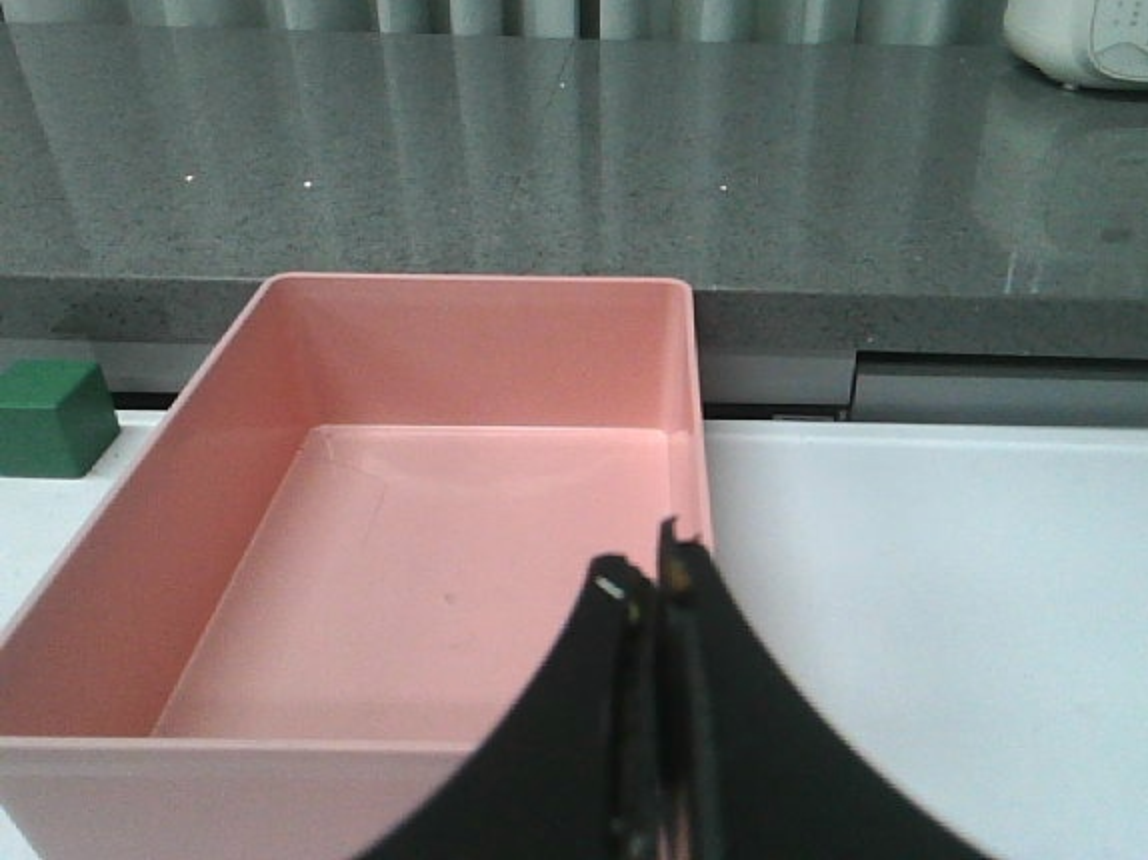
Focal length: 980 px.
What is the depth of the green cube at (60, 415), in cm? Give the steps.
Physical size ≈ 6.7 cm
Opposite edges: (60, 361), (60, 477)
Size in pixels = 477 - 361 = 116 px
Distance from the camera = focal length * physical size / size in pixels = 980 * 6.7 / 116 = 56.6 cm
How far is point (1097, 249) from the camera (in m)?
0.637
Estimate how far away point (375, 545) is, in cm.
51.3
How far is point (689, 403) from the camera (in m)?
0.469
